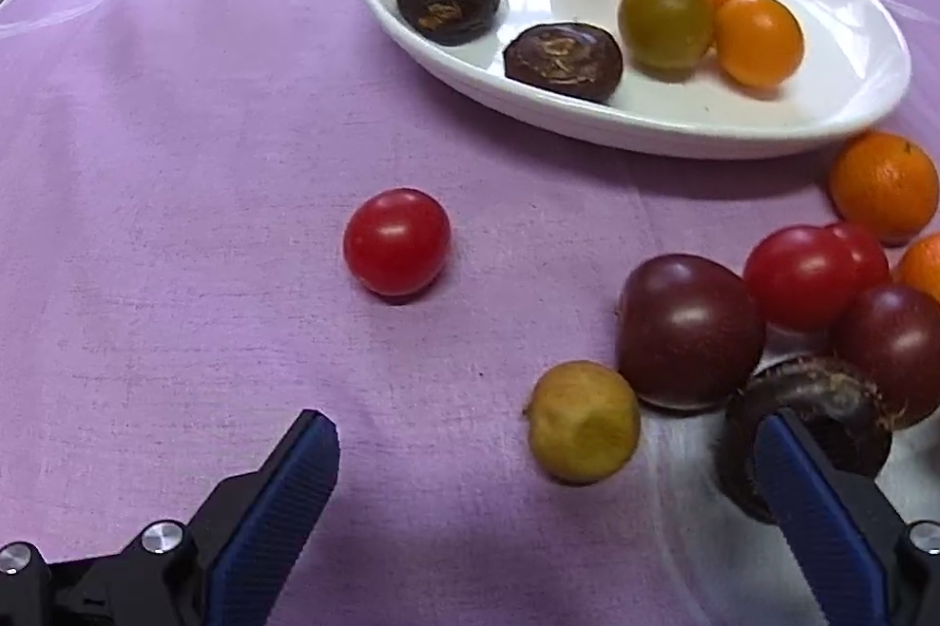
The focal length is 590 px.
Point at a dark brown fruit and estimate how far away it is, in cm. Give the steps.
Position in the image: (572, 60)
Edges: (508, 46), (623, 69)
Apparent span = √((623 − 508)² + (69 − 46)²) = 117 px
Real span ≈ 4.0 cm
Distance = focal length × real span / apparent span = 590 × 4.0 / 117 = 20.2 cm
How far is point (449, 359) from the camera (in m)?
0.15
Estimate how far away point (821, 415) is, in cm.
11.7
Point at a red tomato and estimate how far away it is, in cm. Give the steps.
Position in the image: (398, 232)
Edges: (359, 280), (437, 202)
Apparent span = √((437 − 359)² + (280 − 202)²) = 110 px
Real span ≈ 3.0 cm
Distance = focal length × real span / apparent span = 590 × 3.0 / 110 = 16.1 cm
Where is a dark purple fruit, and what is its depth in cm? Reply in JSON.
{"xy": [894, 334], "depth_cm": 12.8}
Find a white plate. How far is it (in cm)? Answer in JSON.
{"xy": [847, 85], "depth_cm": 23.2}
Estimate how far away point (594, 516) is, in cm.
13.0
